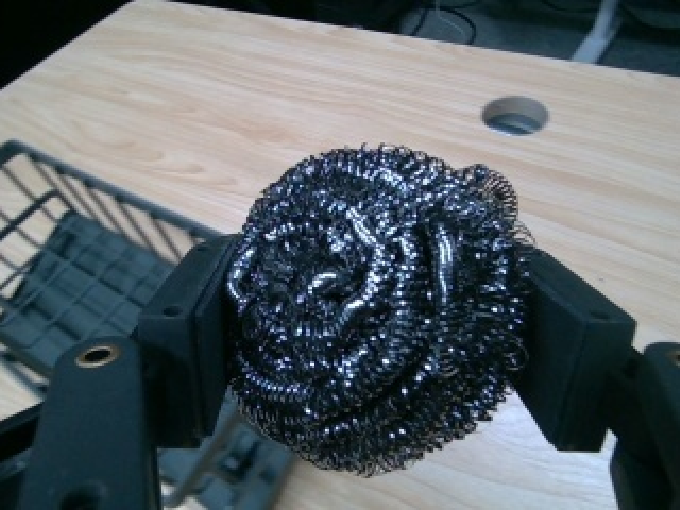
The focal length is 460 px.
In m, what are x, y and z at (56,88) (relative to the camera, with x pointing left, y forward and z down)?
(0.317, 0.504, -0.187)

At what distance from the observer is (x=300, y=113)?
41.0 cm

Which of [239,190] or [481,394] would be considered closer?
[481,394]

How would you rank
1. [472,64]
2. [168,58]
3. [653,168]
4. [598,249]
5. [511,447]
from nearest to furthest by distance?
[511,447] < [598,249] < [653,168] < [472,64] < [168,58]

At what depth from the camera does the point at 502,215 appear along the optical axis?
83mm

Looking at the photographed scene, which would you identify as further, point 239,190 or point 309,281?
point 239,190

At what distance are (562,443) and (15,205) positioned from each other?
1.505 ft

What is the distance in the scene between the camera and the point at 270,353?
84 mm

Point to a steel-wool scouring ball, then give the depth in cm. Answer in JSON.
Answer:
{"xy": [377, 309], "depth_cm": 7.8}

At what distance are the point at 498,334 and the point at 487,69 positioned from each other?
0.387 metres

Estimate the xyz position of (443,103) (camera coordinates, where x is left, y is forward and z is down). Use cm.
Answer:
(-8.6, 38.8, -12.7)

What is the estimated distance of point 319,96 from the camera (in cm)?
42.0

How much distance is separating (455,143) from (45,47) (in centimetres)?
73.7

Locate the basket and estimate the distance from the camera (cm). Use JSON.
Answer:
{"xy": [13, 277], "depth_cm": 27.7}

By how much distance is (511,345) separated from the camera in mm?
81

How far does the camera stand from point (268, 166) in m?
0.373

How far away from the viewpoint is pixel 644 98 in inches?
14.07

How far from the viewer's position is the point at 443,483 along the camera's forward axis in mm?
219

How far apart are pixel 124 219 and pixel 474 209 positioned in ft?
1.127
